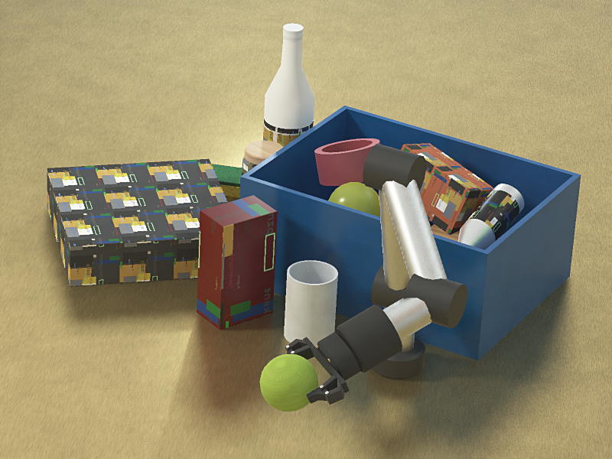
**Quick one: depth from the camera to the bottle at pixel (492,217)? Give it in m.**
3.58 metres

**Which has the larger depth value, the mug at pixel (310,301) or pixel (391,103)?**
pixel (391,103)

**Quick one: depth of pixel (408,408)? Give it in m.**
3.41 metres

